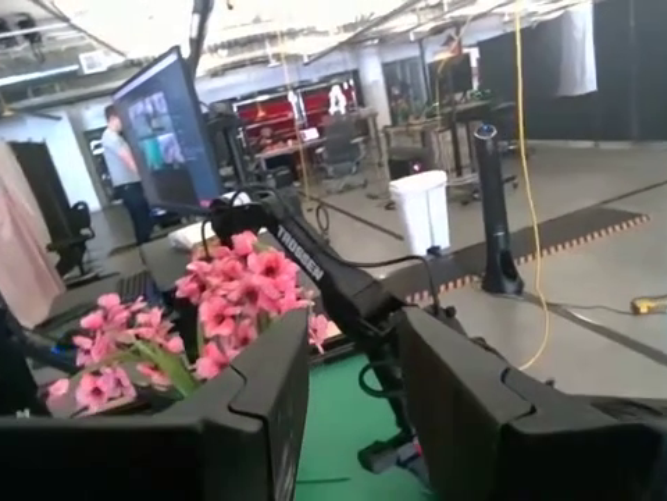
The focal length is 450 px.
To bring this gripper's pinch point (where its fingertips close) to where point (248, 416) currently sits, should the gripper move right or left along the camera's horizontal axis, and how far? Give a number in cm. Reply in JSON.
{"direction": "left", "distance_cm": 1.7}

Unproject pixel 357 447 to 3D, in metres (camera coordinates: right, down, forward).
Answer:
(0.036, 0.298, 0.675)

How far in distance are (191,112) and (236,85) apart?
4.510 m

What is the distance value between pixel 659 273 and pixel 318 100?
389.8 cm

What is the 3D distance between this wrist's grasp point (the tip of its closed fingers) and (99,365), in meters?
0.343

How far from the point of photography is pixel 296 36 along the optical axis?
16.843 feet

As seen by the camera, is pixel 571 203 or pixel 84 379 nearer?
pixel 84 379

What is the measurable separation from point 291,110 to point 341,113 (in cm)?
60.9

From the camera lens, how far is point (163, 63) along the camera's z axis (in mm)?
1061

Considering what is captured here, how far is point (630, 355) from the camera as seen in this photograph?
209.7 centimetres

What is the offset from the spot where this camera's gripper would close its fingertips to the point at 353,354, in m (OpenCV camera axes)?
(0.035, 0.196, 0.826)

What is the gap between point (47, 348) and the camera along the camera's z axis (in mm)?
748

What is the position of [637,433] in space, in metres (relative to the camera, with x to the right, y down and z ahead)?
(0.028, 0.017, 0.043)

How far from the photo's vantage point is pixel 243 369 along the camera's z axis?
0.237 ft

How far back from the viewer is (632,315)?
241.0 cm

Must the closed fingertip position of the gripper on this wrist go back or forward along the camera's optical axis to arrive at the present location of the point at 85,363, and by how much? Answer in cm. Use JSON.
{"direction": "forward", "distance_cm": 26.9}

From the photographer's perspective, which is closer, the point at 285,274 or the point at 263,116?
the point at 285,274

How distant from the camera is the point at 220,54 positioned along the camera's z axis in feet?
16.573

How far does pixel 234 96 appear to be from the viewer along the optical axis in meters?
5.207

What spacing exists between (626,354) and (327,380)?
186.8cm

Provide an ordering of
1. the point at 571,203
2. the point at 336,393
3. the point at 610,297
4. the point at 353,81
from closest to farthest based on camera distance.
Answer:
1. the point at 336,393
2. the point at 610,297
3. the point at 571,203
4. the point at 353,81

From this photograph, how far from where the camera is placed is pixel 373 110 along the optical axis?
5491mm

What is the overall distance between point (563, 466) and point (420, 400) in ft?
0.159

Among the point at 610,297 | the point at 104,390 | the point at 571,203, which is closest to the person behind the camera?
the point at 104,390

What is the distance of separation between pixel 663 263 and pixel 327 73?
391.2 cm

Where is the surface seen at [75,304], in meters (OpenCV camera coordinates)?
(-0.818, 0.170, 1.377)

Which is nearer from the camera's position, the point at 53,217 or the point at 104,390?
the point at 104,390
